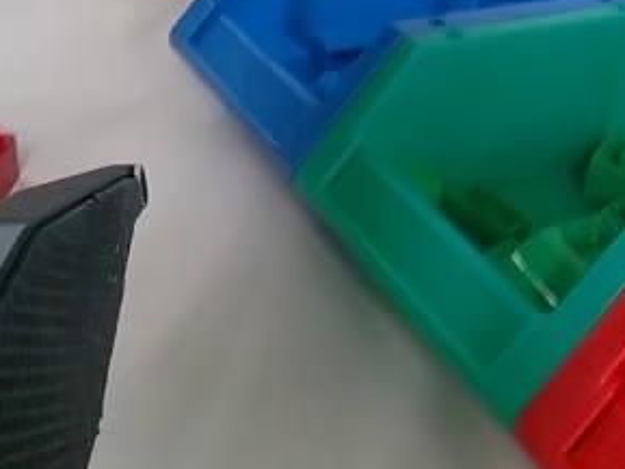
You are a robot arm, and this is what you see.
Input: Need to know how much deeper point column 344, row 44 is than point column 502, row 316. Answer in centimetres. Just the number.
Output: 17.6
Input: Find the depth of point column 353, row 288. Answer in centimetres. Just the number.
Output: 29.6
Input: How far away from the viewer does point column 331, row 186 sit? Answer in centimetres. Just the number.
Output: 29.1
Input: Compute the norm of the vector from point column 331, row 186 to point column 502, row 316. Answer in centimetres. Just the number.
Output: 8.0
Input: What's the range from the camera to point column 290, row 3? Answer in centimetres. Just the number.
Output: 38.9
Input: I want to know how far point column 323, row 9 is from the camera. Answer in centimetres. Just the number.
Output: 39.9
Input: How much distance separates the camera from point column 533, row 204? Answer in centimetres. Just the number.
Output: 33.1
Input: What's the length of the vector from point column 344, row 44 to point column 353, row 288? Answer in centimetres. Just the number.
Output: 16.3
